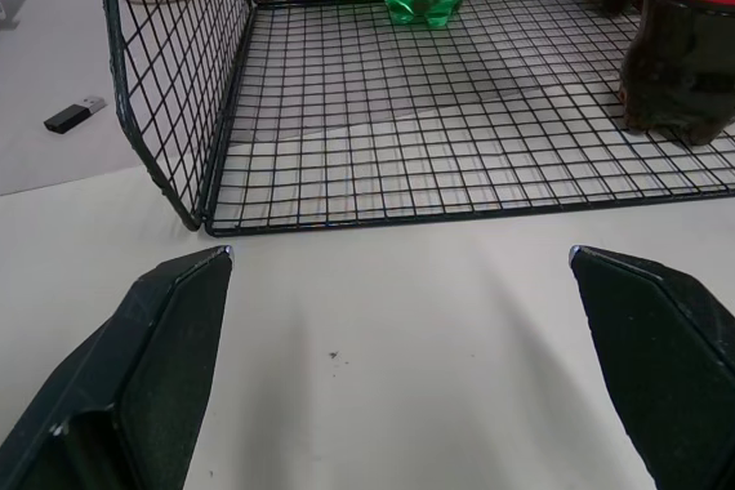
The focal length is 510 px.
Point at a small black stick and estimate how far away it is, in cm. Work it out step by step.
Pixel: (74, 117)
Edge pixels: (50, 129), (102, 98)
Size in pixels = √((102 - 50)² + (129 - 98)²) = 61 px
Physical size ≈ 3.6 cm
Depth = focal length × physical size / size in pixels = 510 × 3.6 / 61 = 30.1 cm
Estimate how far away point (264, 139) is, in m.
0.28
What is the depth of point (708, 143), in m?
0.25
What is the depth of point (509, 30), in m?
0.36
